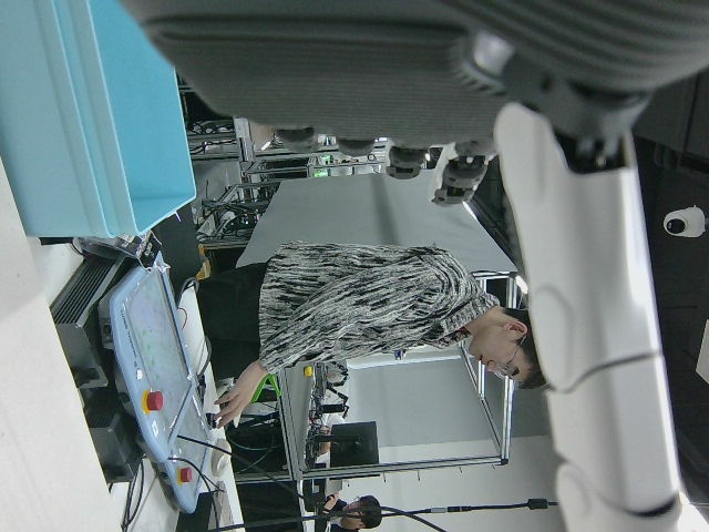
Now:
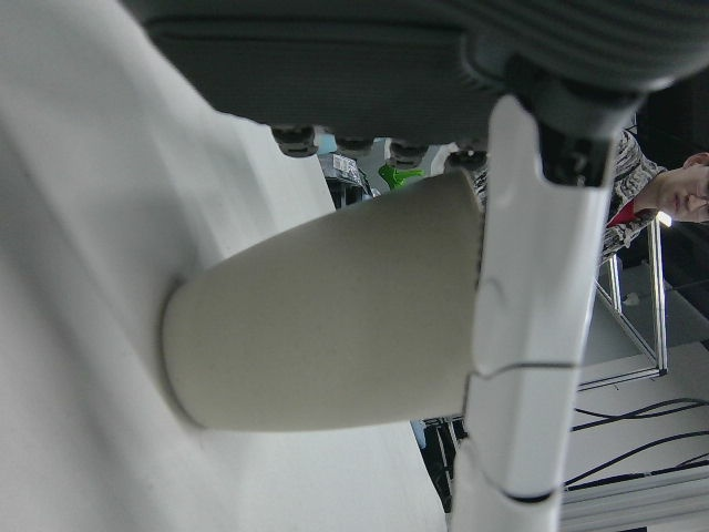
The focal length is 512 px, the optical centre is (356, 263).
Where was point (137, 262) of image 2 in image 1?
out of view
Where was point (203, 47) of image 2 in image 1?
on the gripper
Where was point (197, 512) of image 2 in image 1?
out of view
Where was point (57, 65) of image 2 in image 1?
out of view
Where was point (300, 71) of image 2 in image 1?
on the gripper
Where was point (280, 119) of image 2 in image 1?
on the gripper
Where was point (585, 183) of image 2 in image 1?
on the gripper
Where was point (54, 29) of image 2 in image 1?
out of view
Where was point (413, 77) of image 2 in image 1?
on the gripper
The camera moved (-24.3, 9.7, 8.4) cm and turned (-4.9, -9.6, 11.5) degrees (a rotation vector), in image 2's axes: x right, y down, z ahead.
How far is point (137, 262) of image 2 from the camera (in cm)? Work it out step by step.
Same point in image 1: out of view, so can't triangulate
Depth by eye: about 16.6 cm
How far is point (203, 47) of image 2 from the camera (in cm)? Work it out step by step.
Same point in image 1: it moves with the camera, so can't triangulate
Depth by eye: about 8.6 cm
